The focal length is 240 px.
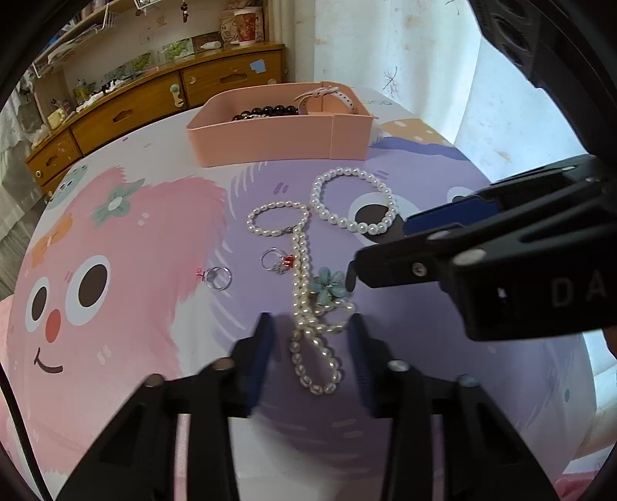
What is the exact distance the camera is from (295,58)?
52.1cm

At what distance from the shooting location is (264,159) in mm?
215

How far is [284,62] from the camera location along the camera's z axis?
59.0 cm

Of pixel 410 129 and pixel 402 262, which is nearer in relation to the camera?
pixel 402 262

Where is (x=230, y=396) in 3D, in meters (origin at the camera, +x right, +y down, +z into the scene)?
(-0.025, 0.044, 0.065)

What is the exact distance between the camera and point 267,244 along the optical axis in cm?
16.1

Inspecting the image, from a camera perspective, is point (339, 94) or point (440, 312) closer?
point (440, 312)

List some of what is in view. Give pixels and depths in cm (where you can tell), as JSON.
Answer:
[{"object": "round pearl bracelet", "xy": [352, 200]}, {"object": "long pearl necklace", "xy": [304, 285]}, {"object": "mat", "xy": [115, 250], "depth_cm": 15.9}, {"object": "wooden dresser", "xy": [154, 100], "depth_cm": 53.5}, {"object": "pink box", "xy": [277, 132], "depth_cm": 19.0}, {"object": "teal flower charm", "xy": [329, 285], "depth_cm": 14.3}]

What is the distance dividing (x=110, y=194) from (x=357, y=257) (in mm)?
290

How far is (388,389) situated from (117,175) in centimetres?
35.9

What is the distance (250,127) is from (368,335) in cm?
19.0

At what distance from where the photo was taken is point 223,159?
0.209 meters

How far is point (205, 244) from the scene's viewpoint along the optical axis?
16.1 centimetres

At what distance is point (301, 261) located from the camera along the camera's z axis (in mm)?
151

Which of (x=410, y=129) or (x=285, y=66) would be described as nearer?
(x=410, y=129)

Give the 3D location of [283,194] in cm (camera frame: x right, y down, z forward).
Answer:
(-2.0, -5.5, 18.9)

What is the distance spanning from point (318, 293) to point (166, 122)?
1.317ft

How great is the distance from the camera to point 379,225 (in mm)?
163
